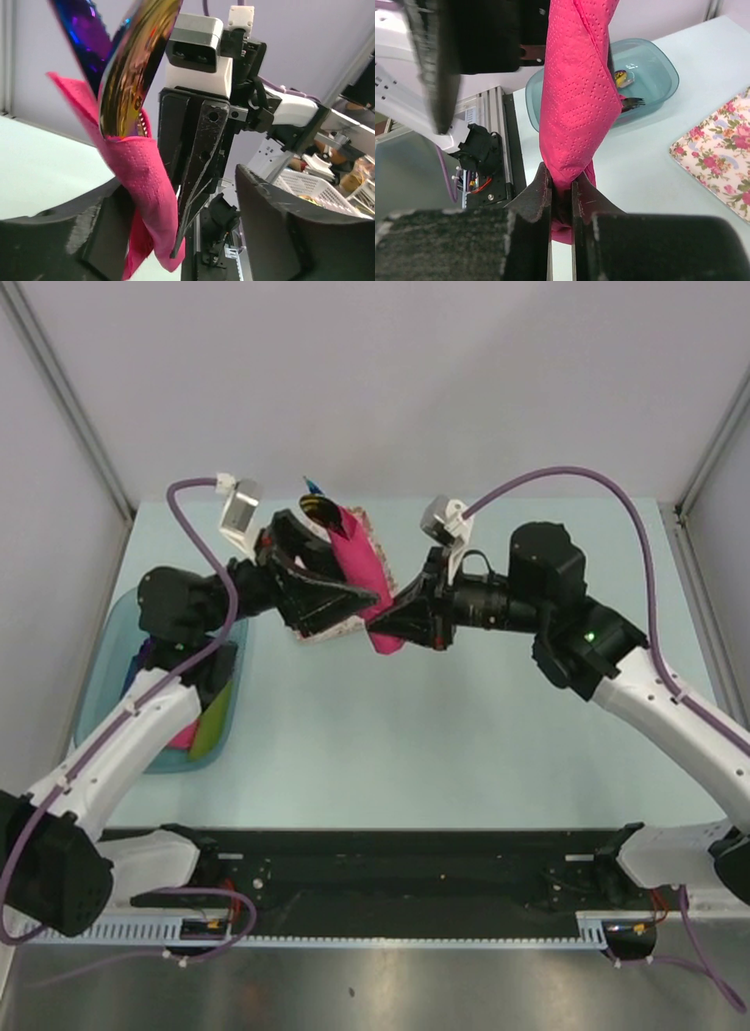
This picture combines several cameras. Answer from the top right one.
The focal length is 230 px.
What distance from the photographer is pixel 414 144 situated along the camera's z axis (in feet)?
2.391

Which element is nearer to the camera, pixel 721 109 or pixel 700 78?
pixel 721 109

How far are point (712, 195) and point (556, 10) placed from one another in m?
0.480

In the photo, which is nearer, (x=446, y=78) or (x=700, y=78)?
(x=446, y=78)

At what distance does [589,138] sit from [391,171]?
0.805 meters

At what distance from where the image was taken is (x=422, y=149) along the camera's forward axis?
706mm

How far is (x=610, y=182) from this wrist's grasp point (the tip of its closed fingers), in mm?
374

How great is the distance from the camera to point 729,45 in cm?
62.4

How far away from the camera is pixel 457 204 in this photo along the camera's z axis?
1.861 ft

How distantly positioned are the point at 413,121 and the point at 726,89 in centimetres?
68.2

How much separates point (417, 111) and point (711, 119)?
1.962ft

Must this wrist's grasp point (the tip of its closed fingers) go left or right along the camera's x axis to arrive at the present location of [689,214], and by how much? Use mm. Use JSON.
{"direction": "right", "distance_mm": 20}

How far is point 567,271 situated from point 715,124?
446 millimetres

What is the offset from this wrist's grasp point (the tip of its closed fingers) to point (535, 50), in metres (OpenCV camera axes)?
(-0.020, -0.082, 0.013)

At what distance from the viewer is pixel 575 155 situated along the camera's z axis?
0.101 meters

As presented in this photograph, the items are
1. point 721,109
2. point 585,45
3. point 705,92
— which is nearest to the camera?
point 585,45

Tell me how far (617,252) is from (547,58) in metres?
0.081

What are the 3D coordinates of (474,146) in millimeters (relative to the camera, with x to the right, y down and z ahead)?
(-194, 10, 488)

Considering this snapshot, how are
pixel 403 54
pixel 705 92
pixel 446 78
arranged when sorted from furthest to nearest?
pixel 705 92, pixel 403 54, pixel 446 78

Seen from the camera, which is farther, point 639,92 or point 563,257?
point 639,92

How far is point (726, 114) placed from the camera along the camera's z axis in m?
0.515

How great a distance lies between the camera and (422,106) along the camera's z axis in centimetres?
39.8

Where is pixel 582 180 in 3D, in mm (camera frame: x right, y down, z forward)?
(8, 18, 109)

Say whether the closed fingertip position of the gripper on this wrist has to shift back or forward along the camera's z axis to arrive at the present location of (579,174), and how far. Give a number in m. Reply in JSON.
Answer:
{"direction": "back", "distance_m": 0.039}

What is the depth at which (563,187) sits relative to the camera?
0.107m

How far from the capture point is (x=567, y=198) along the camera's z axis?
0.090 m

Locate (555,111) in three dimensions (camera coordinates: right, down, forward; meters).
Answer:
(-0.004, -0.013, 0.097)
